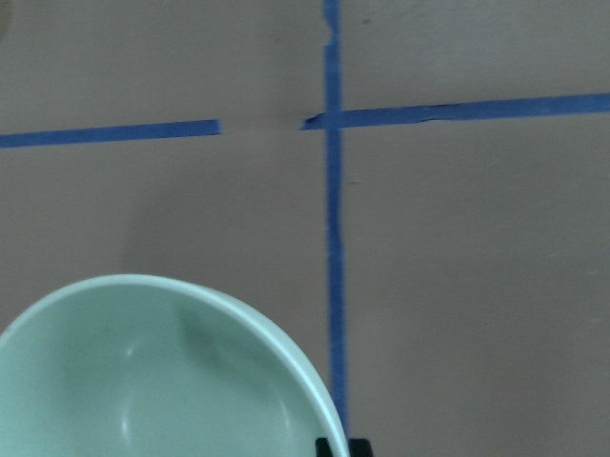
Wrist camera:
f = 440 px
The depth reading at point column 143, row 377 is 19.8 centimeters.
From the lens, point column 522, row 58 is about 23.6 centimeters away.
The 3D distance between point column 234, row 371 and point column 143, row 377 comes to 4.1 centimeters.
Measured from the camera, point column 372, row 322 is 24.9 centimeters away.
